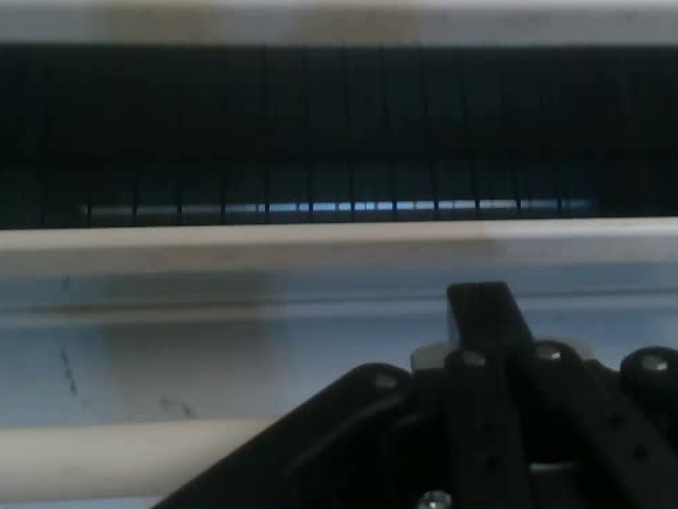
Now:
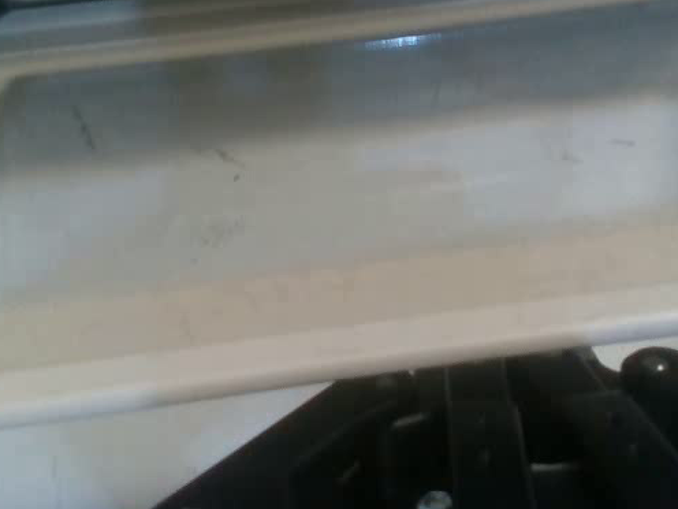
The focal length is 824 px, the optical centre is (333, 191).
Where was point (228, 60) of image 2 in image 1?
[203, 320]
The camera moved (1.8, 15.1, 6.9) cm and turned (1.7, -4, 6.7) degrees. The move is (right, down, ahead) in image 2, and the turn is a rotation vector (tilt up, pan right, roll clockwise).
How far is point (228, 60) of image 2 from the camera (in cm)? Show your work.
Same point in image 1: (203, 320)
Lens distortion: small
With the camera's turn undone = (203, 320) rotated by (-1.7, 4, -6.7) degrees = (278, 355)
Shift in y = 355 - 60 = 295 px
Pixels from centre = 355 - 191 = 164 px
Depth = (focal length * move down - pixels from centre * move ahead) / shift = (824 * 15.1 - 164 * 6.9) / 295 = (12442.4 - 1131.6) / 295 = 11310.8 / 295 = 38.3 cm
